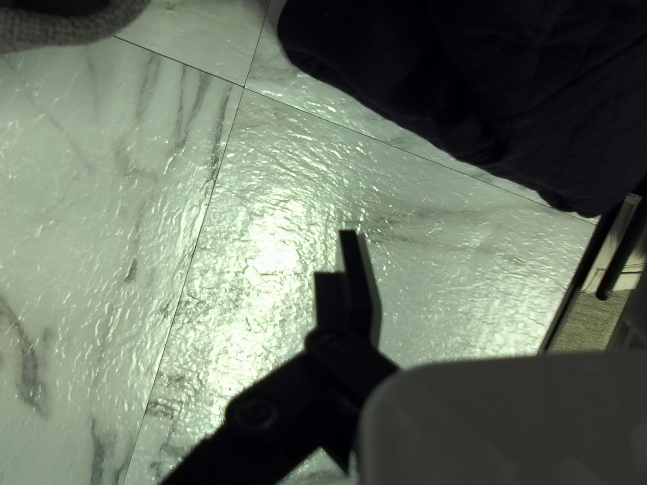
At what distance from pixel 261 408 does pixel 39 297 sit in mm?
193

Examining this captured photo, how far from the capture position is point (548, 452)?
0.066 metres

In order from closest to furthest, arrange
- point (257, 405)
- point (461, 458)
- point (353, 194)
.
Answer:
point (461, 458)
point (257, 405)
point (353, 194)

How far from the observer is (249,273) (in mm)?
281

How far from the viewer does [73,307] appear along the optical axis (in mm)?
242

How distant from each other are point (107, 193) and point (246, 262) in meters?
0.085

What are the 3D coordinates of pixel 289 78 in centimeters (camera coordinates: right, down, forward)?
(-1.8, -8.7, 25.7)

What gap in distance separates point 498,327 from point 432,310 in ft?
0.241

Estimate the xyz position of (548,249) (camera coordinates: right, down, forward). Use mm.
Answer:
(175, 6, 388)

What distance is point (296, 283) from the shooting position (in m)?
0.298

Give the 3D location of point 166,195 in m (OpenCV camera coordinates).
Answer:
(-0.082, -0.025, 0.246)

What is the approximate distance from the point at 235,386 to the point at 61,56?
8.16 inches

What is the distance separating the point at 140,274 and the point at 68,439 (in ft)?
0.349

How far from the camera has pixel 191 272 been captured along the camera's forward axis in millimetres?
265

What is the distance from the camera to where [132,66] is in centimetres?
22.2

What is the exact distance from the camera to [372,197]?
0.303 m

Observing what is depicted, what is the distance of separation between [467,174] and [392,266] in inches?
3.10

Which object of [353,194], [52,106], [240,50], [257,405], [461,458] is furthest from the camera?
[353,194]

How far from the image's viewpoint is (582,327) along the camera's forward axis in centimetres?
44.5

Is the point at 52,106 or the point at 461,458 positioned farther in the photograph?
the point at 52,106

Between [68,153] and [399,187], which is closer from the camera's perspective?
[68,153]

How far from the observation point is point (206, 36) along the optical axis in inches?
9.16

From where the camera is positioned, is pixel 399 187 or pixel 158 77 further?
pixel 399 187
